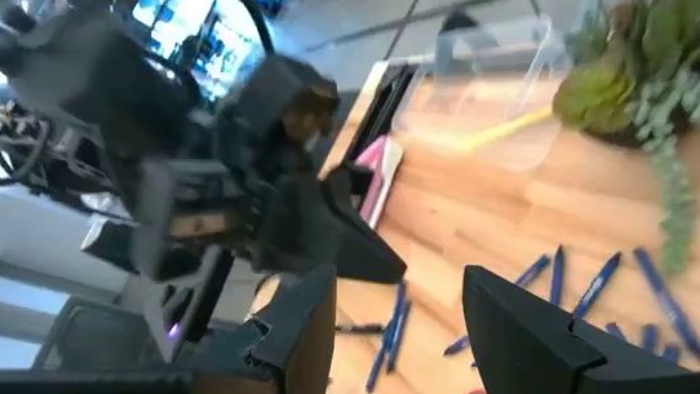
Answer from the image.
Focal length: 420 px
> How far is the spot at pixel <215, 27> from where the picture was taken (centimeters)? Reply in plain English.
The range from the camera to the spot at pixel <215, 27> is 481.5 centimeters.
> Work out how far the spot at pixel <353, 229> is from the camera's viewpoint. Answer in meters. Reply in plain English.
The spot at pixel <353, 229> lies at roughly 0.222 meters from the camera.
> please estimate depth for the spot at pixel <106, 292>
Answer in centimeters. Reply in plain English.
The depth of the spot at pixel <106, 292> is 475.4 centimeters.
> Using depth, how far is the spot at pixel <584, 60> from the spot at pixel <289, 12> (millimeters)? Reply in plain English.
The distance from the spot at pixel <584, 60> to the spot at pixel <289, 12> is 5668 millimeters.
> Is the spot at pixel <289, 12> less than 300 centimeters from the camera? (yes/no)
no
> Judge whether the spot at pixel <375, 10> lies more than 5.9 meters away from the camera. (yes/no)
no
